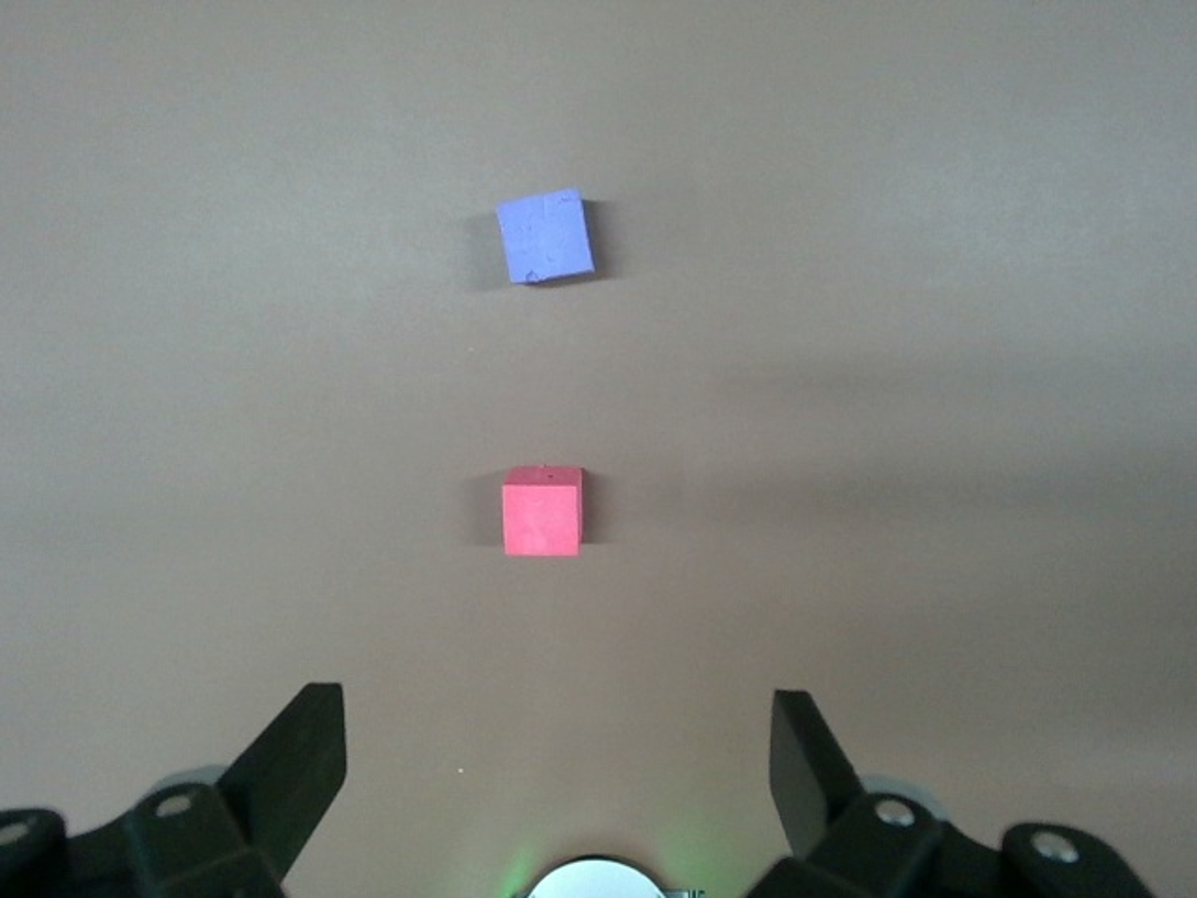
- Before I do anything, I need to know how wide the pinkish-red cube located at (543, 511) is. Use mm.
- Approximately 64 mm
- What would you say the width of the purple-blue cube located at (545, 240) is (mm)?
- Approximately 63 mm
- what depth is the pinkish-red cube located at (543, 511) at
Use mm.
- Approximately 581 mm
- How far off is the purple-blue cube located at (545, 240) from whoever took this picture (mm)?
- Approximately 532 mm
